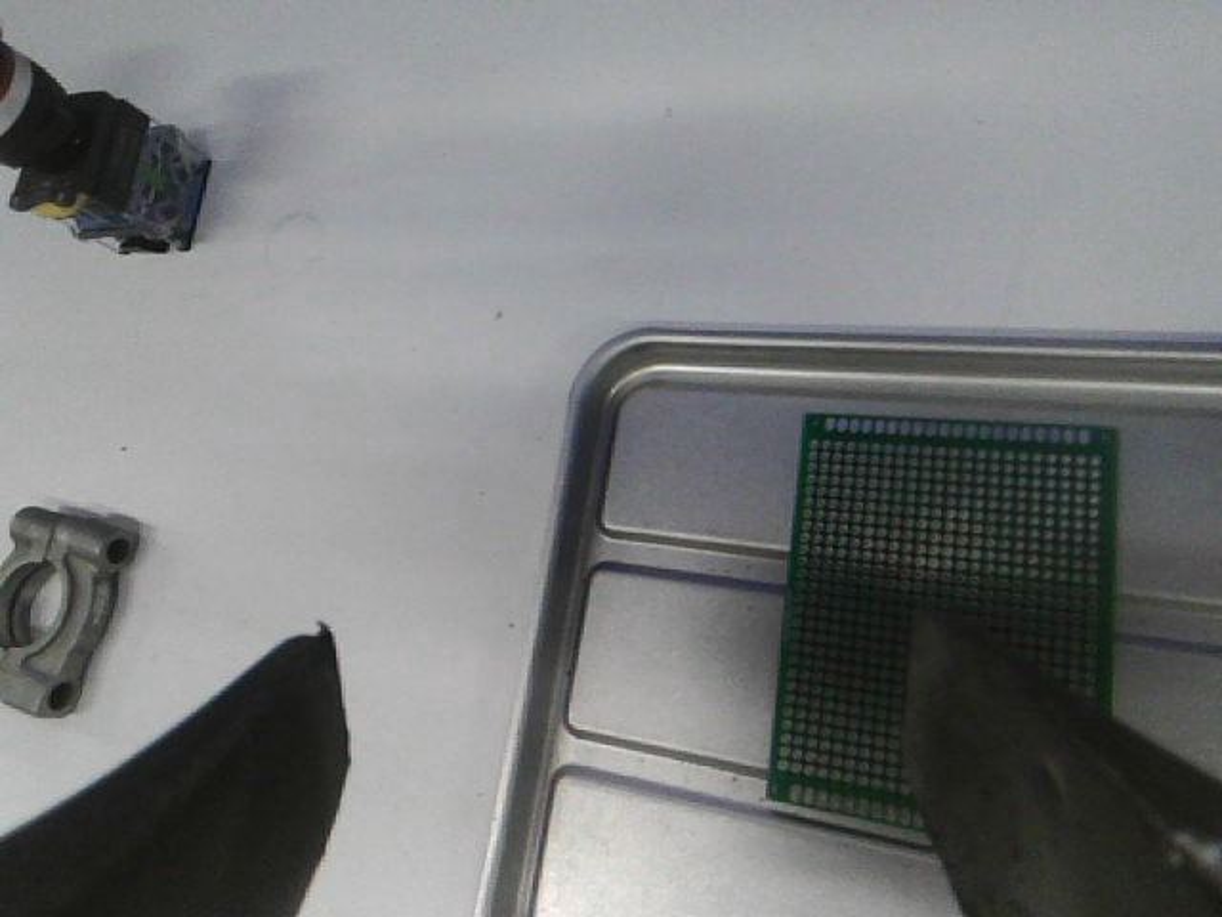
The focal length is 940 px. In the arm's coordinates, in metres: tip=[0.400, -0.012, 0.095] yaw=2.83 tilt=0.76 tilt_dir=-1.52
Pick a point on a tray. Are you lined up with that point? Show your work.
Tray: at (634, 810)
Where the gripper would land if it went straight down: (767, 723)
Offset right in the picture ≈ -0.030 m
Offset up in the picture ≈ -0.016 m
Picture right, in the arm's axes = (cos(yaw), sin(yaw)) = (cos(2.83), sin(2.83)) = (-0.952, 0.307)
Picture up, in the arm's axes = (-sin(yaw), cos(yaw)) = (-0.307, -0.952)
Move = offset right × picture right + offset up × picture up = -0.030 × (-0.952, 0.307) + (-0.016) × (-0.307, -0.952) = (0.033, 0.006) m
Goal = tip + move = (0.400, -0.012) + (0.033, 0.006) = (0.433, -0.006) m
Distance to move = √(0.033² + 0.006²) = 0.034 m
Lined up (within 0.02 m)? 0.034 ≥ 0.02, so no
